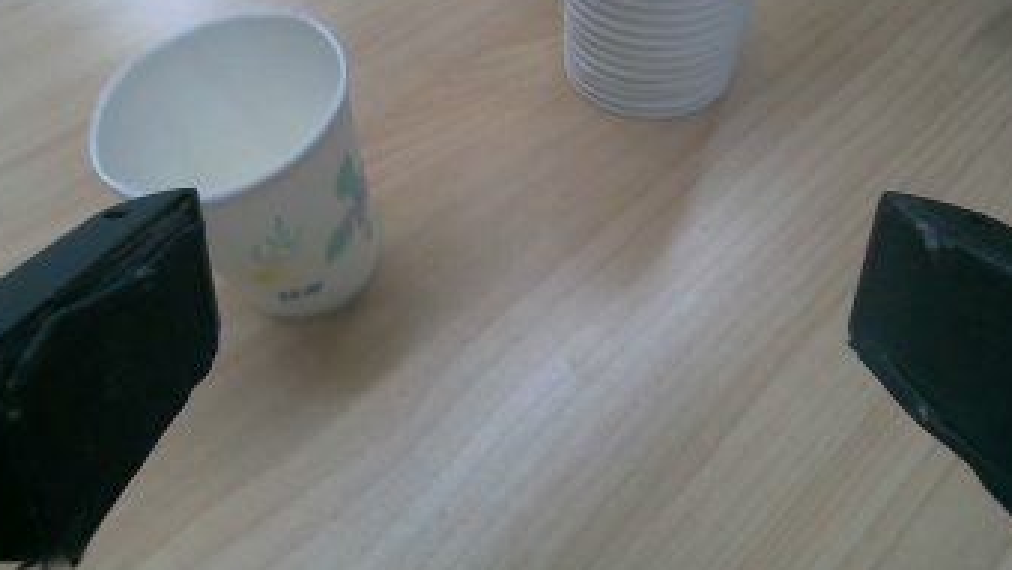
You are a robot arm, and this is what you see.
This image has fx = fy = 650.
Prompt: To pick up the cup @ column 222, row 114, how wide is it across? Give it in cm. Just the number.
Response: 6.3

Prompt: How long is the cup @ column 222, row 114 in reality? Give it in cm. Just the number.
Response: 8.9

